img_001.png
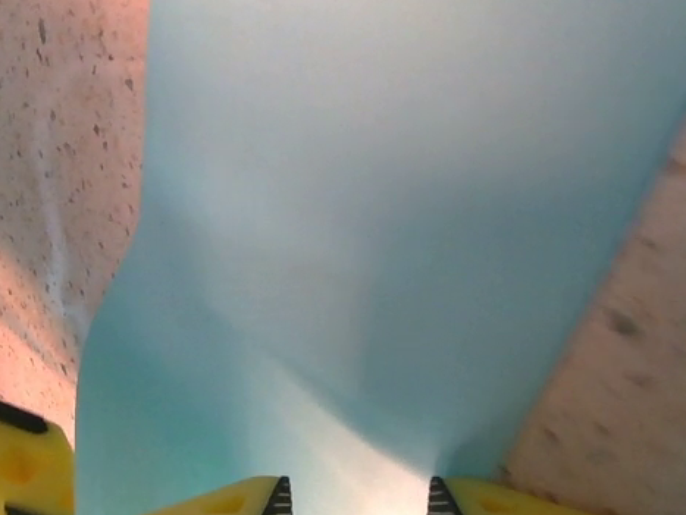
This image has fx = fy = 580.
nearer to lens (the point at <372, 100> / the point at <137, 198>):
point at <372, 100>
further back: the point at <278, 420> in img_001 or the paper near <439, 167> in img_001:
point at <278, 420> in img_001
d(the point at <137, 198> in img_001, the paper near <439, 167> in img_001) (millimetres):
81
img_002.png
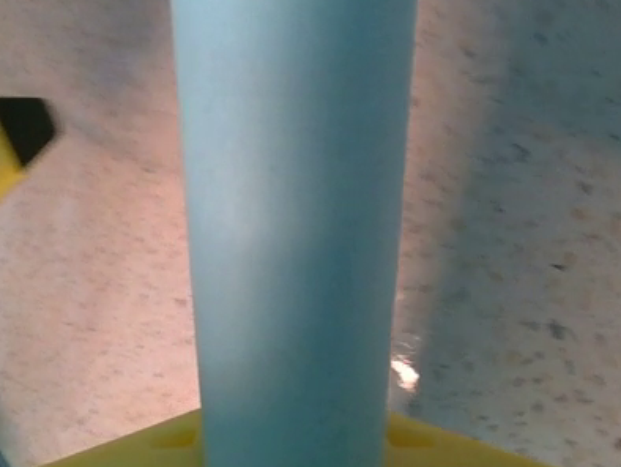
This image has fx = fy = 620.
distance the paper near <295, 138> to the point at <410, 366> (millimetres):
152
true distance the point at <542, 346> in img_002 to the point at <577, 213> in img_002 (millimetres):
35
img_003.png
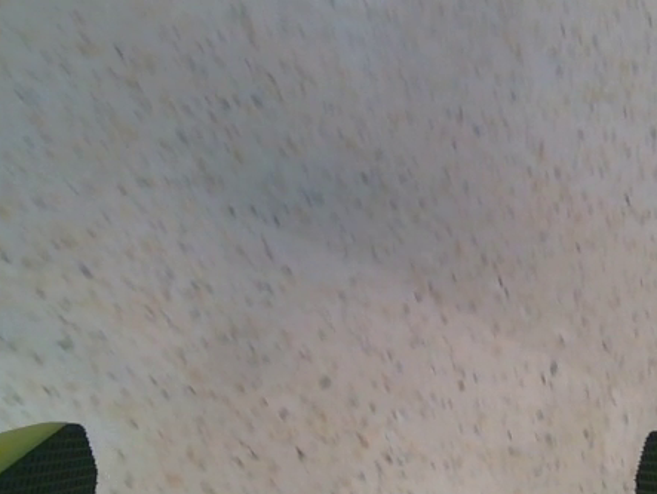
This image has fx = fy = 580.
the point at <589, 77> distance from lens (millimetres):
264
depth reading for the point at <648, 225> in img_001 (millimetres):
64
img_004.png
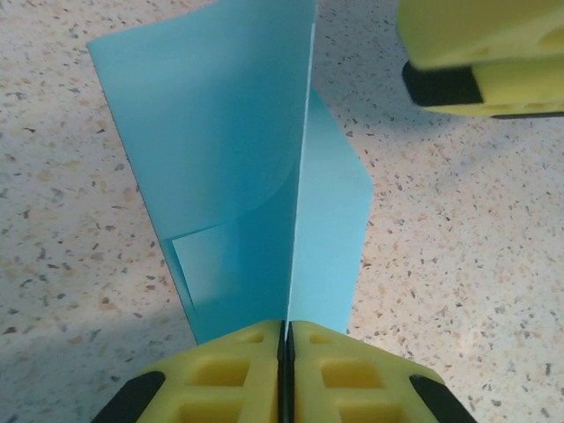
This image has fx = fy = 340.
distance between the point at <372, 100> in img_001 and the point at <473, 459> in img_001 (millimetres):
57
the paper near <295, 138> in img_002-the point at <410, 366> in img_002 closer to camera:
paper near <295, 138> in img_002
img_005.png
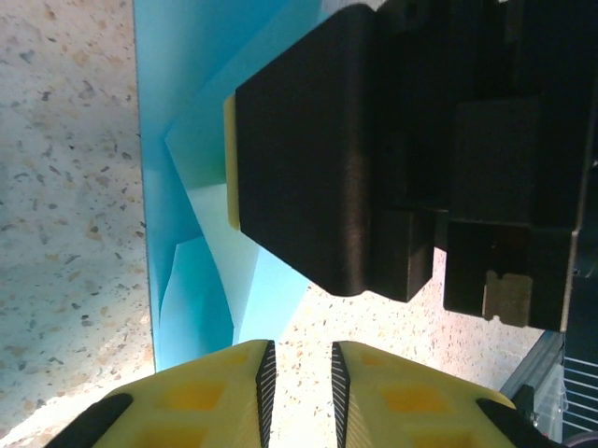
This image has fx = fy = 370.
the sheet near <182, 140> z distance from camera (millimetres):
120
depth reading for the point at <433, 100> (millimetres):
69
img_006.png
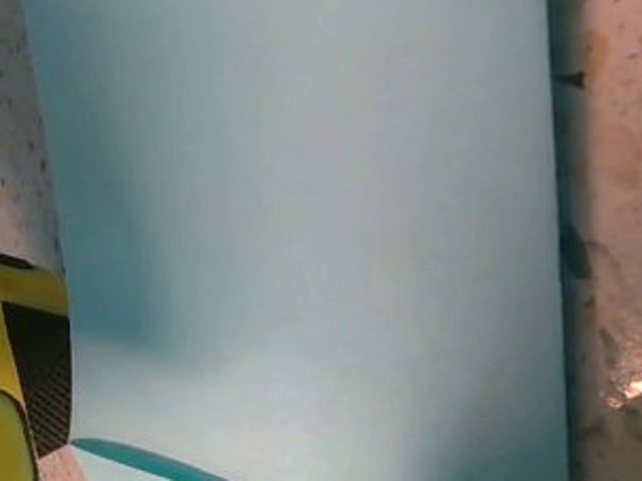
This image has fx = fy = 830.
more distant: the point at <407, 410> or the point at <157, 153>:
point at <157, 153>
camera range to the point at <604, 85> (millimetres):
72
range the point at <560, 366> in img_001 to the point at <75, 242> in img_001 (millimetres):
135
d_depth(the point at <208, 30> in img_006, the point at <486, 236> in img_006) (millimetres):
37
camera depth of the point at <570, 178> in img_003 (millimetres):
252
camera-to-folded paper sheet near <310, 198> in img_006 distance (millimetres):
105
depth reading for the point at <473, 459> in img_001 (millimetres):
88
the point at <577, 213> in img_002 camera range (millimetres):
153
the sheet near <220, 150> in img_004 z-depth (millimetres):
137
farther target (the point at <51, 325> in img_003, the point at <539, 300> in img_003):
point at <539, 300> in img_003
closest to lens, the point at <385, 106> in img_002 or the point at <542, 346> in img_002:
point at <385, 106> in img_002
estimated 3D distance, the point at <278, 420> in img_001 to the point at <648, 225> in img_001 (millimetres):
82
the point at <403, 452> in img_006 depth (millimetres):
98
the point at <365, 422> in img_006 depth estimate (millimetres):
103
